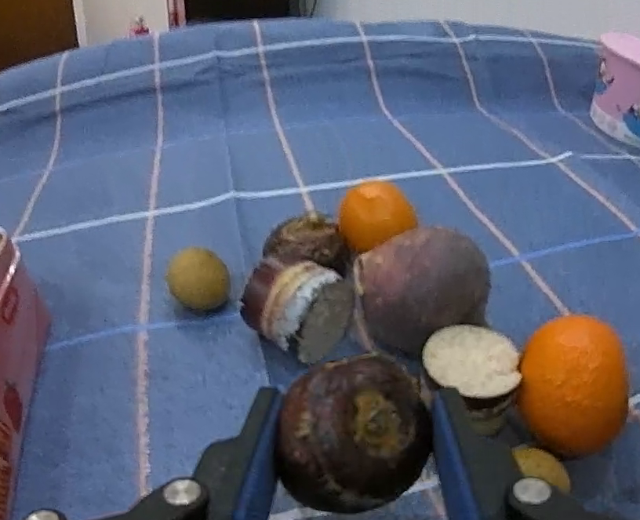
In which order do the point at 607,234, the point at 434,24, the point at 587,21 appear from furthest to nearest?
the point at 587,21 → the point at 434,24 → the point at 607,234

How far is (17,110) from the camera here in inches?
13.54

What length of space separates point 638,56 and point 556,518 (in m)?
0.41

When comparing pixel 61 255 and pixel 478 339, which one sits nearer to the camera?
pixel 478 339

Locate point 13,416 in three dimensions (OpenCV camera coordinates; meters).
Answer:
(-0.116, 0.056, 0.145)

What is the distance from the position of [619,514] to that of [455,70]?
0.38m

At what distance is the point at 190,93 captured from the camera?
0.36 meters

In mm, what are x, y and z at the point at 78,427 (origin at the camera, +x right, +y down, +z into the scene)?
(-90, 60, 153)

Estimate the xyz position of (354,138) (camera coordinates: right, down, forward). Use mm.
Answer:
(24, -87, 333)

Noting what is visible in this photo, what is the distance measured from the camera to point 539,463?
0.387 feet

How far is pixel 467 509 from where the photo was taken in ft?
0.24

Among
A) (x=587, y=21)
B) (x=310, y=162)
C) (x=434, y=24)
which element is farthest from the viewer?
(x=587, y=21)

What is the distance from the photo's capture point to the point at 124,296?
208mm

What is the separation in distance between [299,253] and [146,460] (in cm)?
10.2

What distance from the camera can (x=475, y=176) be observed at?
0.29m

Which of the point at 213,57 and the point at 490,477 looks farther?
the point at 213,57

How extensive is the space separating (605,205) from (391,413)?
0.768 feet

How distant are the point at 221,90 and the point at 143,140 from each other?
76mm

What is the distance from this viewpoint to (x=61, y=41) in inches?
138.71

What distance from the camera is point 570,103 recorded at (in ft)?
1.34

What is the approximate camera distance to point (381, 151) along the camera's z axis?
1.040 feet

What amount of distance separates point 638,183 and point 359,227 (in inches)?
9.22
